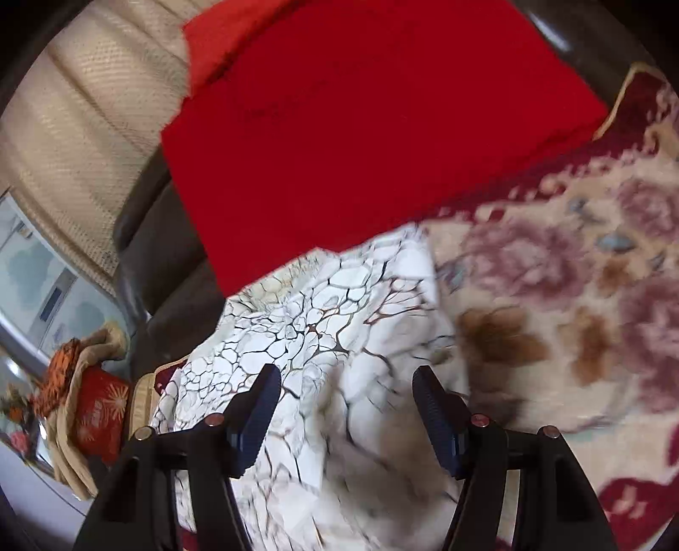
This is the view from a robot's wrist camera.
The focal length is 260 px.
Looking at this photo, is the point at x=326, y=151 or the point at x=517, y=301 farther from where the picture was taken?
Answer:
The point at x=326, y=151
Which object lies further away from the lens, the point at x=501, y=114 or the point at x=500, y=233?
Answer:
The point at x=501, y=114
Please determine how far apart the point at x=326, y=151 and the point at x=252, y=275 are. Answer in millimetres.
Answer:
251 millimetres
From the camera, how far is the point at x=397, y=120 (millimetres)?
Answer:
323 millimetres
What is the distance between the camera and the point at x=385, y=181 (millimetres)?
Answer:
358 millimetres
